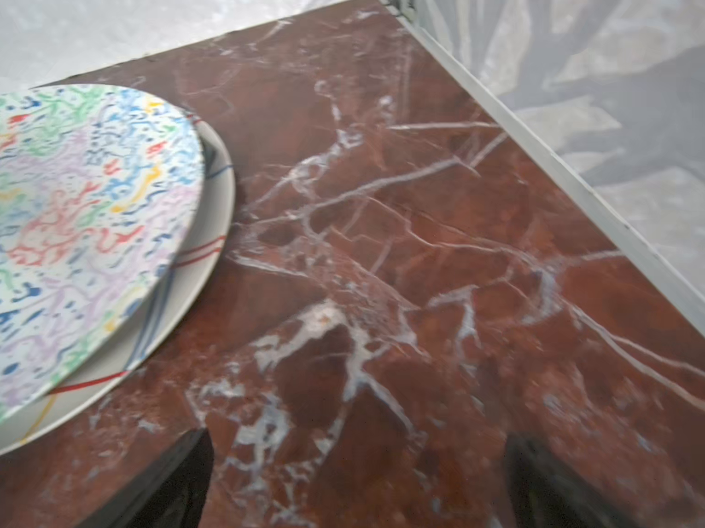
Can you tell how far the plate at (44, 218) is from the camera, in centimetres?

Around 18.6 centimetres.

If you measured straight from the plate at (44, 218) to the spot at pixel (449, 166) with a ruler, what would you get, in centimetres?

Around 25.6 centimetres.

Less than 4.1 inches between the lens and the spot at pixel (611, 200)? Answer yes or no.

No.

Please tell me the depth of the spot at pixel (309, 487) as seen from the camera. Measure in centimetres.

Around 13.5 centimetres.

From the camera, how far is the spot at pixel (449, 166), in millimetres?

Around 219 millimetres.

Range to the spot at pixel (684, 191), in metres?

Around 0.197 metres.

